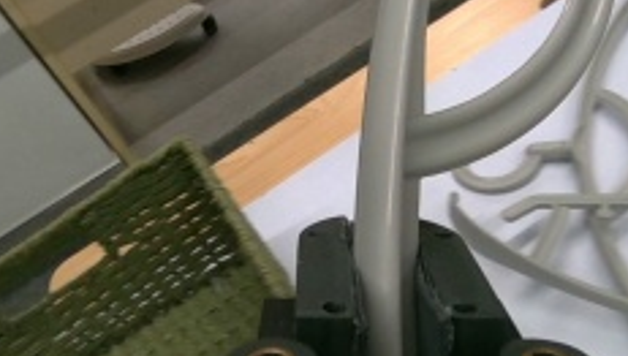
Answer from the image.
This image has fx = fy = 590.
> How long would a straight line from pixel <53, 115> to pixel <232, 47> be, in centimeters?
63.5
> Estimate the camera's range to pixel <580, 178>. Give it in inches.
15.5
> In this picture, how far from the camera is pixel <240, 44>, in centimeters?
183.8
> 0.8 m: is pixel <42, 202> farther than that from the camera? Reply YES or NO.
YES
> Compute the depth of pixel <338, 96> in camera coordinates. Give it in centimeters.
56.8
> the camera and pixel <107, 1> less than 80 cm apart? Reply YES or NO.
NO
